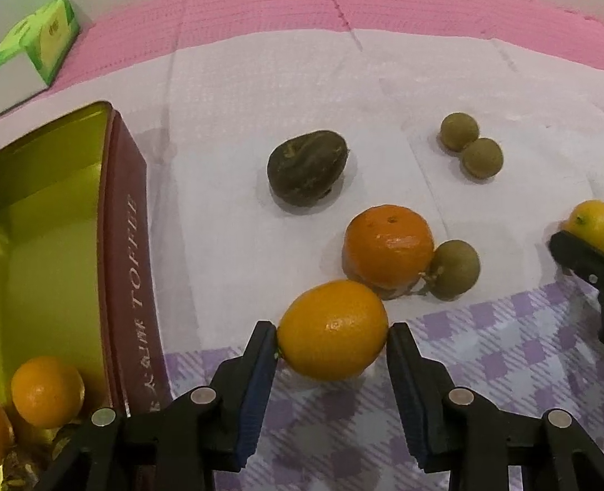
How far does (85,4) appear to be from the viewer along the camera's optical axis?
11.02 inches

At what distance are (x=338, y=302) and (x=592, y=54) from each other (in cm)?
48.2

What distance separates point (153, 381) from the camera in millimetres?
126

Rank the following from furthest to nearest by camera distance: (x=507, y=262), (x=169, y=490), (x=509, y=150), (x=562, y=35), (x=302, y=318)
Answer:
(x=562, y=35) > (x=509, y=150) > (x=507, y=262) > (x=302, y=318) > (x=169, y=490)

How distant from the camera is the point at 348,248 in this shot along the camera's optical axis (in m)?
0.145

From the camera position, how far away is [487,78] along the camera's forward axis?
0.227 metres

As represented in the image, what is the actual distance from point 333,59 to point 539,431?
25.9 centimetres

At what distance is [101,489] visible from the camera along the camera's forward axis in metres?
0.045

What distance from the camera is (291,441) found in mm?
128

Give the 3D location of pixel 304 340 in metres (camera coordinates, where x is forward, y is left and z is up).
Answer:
(0.109, -0.001, -0.031)

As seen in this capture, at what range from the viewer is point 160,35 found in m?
0.269

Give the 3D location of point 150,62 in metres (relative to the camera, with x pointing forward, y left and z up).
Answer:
(0.249, 0.137, 0.160)

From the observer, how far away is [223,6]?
0.285 metres

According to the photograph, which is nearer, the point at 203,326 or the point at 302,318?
the point at 302,318

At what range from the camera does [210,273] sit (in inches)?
6.41

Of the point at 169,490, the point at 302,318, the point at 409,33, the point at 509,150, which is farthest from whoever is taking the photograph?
the point at 409,33

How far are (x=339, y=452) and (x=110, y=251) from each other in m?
0.125

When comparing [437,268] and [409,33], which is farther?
[409,33]

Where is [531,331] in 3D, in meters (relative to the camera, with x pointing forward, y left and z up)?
(0.142, -0.117, -0.045)

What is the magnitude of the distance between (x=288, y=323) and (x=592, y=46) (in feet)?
1.729

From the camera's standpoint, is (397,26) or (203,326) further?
(397,26)

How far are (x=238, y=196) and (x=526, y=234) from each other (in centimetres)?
16.5

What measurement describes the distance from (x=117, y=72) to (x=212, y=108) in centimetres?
13.0
